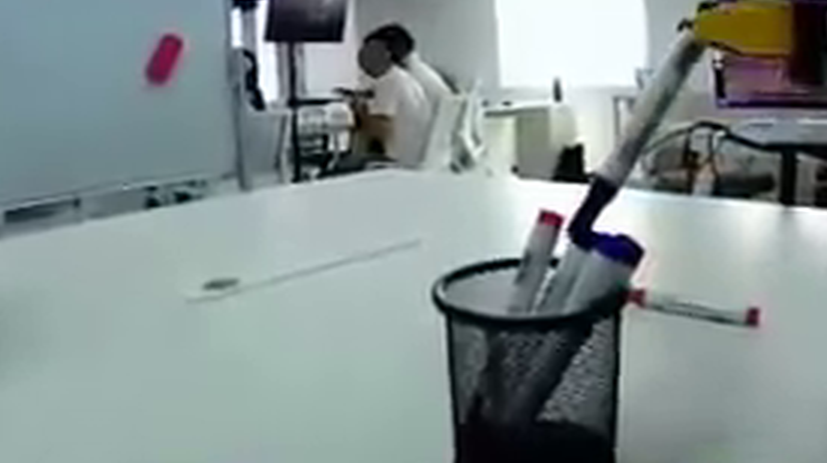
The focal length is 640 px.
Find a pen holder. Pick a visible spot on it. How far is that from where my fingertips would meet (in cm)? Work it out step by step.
Where the fingertips would meet: at (429, 461), depth ≈ 12.4 cm
Pen holder: at (530, 374), depth ≈ 25.7 cm
Ahead = object depth - fingertip depth = 25.7 - 12.4 = 13.3 cm
Right of the fingertips ≈ 3.9 cm
Down from the fingertips ≈ 1.5 cm
Total distance = sqrt(ahead^2 + right^2 + down^2) = sqrt(13.3^2 + 3.9^2 + 1.5^2) = 13.9 cm
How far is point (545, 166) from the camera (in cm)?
517.0
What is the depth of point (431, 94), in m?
3.422
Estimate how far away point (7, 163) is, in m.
1.126
